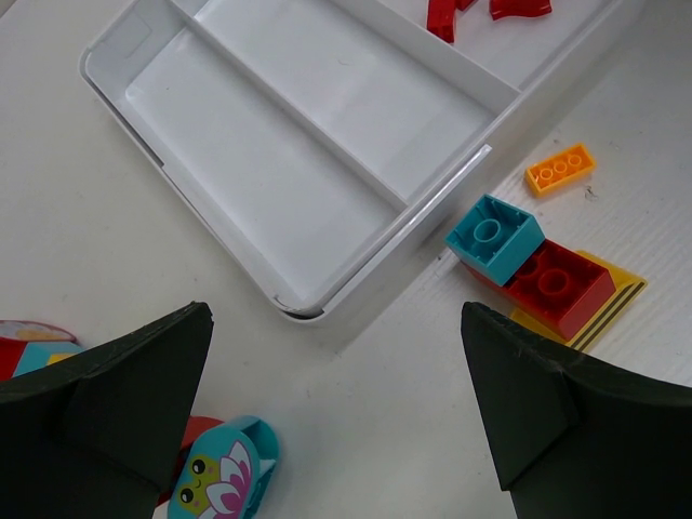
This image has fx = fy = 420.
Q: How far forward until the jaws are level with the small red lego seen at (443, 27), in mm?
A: around 186 millimeters
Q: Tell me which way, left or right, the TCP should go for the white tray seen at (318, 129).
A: left
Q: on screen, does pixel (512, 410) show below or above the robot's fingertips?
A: below
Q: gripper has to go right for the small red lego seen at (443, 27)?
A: yep
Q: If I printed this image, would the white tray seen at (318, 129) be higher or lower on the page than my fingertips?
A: higher
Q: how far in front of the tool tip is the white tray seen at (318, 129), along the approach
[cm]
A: around 15 centimeters
